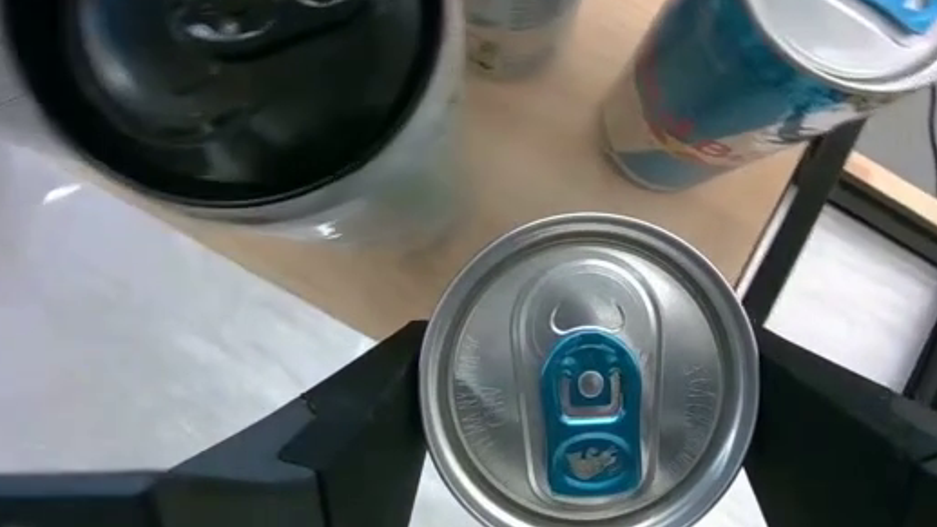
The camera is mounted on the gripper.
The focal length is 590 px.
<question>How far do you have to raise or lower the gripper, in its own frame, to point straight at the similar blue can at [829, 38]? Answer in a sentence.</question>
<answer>In the tool frame, the vertical correction needed to align with the similar blue can at [829, 38] is 0.05 m up.</answer>
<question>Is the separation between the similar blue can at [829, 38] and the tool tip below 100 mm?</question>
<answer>Yes.</answer>
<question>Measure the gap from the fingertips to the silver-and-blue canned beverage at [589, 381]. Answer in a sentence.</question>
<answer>The silver-and-blue canned beverage at [589, 381] lies roughly 0.02 m from the fingertips.</answer>
